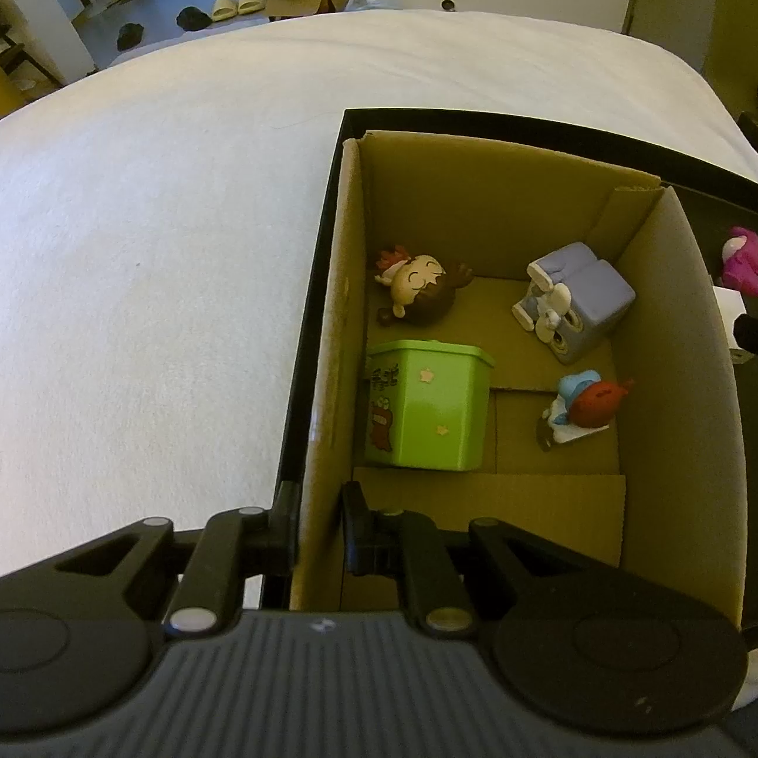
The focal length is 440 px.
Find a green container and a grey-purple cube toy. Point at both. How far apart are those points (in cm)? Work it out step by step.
Green container: pixel (428, 406), depth ≈ 16.3 cm
Grey-purple cube toy: pixel (578, 301), depth ≈ 17.3 cm
Offset in the image plane ≈ 9.0 cm
Depth offset = 17.3 - 16.3 = 1.0 cm
Total distance = √(offset in the image plane² + depth offset²) = √(9.0² + 1.0²) = 9.1 cm
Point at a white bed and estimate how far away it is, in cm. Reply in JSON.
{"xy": [94, 289], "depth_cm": 28.6}
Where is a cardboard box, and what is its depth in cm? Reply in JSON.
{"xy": [680, 406], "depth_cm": 14.0}
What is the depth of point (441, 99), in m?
0.303
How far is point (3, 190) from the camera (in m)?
0.369
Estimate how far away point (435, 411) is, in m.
0.163
